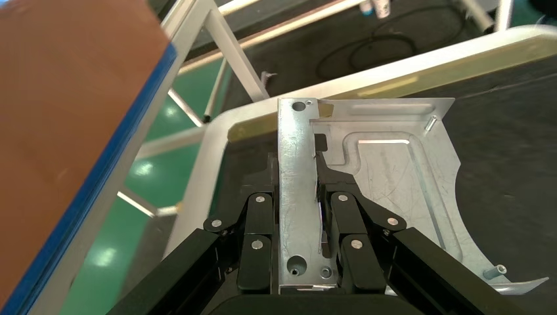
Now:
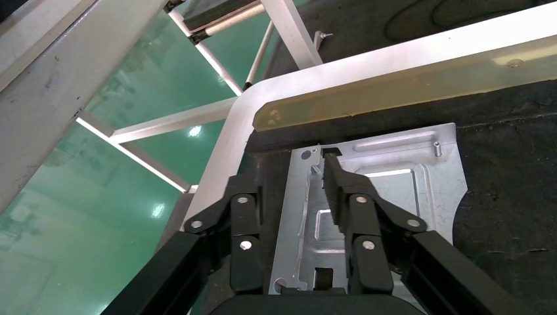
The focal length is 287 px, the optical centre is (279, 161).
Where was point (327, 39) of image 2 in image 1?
[272, 77]
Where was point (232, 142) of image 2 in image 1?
[210, 154]
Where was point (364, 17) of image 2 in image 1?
[301, 60]
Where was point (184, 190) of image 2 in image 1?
[151, 214]
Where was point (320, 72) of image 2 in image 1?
[270, 102]
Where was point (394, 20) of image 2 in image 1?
[323, 62]
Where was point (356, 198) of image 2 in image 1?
on the gripper
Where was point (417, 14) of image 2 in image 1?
[339, 58]
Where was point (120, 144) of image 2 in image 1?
hidden
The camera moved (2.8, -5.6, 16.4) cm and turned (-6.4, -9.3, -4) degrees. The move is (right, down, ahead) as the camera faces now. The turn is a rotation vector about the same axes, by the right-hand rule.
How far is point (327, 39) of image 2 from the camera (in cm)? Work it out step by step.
Match in image 1: (272, 77)
Lens distortion: small
With the camera's turn undone = (272, 77) rotated by (6.4, 9.3, 4) degrees = (327, 41)
Parallax in y = 41 - 39 = 2 px, too small to triangulate
Depth ≈ 105.5 cm
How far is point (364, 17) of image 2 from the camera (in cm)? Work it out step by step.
Match in image 1: (301, 60)
Lens distortion: small
With the camera's turn undone = (301, 60) rotated by (6.4, 9.3, 4) degrees = (360, 22)
Parallax in y = 22 - 17 = 5 px, too small to triangulate
Depth ≈ 101.6 cm
